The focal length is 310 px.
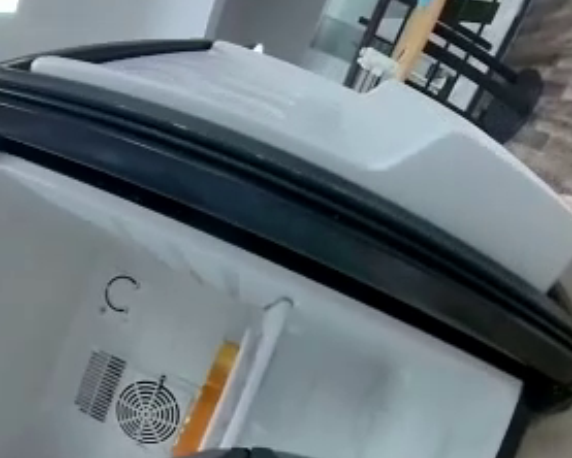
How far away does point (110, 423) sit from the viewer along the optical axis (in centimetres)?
30.4

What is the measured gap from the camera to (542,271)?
0.552 ft

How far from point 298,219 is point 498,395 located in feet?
0.64

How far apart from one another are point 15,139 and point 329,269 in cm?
20.4

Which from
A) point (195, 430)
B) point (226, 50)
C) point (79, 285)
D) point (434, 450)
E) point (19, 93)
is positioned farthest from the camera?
point (226, 50)

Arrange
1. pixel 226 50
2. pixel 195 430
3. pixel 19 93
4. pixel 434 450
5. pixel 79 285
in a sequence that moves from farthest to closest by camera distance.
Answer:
1. pixel 226 50
2. pixel 79 285
3. pixel 434 450
4. pixel 195 430
5. pixel 19 93

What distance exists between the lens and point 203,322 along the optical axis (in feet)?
1.17

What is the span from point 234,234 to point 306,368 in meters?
0.25

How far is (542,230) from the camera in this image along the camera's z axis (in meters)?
0.16

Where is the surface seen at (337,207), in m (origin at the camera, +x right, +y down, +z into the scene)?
(0.024, -0.010, 0.148)

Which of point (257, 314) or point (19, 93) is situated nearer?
point (19, 93)

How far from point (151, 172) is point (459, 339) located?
20.5 centimetres

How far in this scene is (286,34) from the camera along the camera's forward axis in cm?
373.8

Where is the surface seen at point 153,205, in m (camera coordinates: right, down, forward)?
(-0.077, -0.016, 0.177)

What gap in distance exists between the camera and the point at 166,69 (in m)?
0.29

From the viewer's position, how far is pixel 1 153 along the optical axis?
17.6cm

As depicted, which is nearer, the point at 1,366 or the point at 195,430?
the point at 195,430

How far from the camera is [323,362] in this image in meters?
0.36

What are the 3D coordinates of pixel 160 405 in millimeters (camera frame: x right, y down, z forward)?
(-151, 207, 314)

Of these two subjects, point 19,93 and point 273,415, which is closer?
point 19,93

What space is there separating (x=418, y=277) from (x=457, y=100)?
8.972 feet

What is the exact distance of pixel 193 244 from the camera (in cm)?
17.9

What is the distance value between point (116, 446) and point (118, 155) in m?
0.37
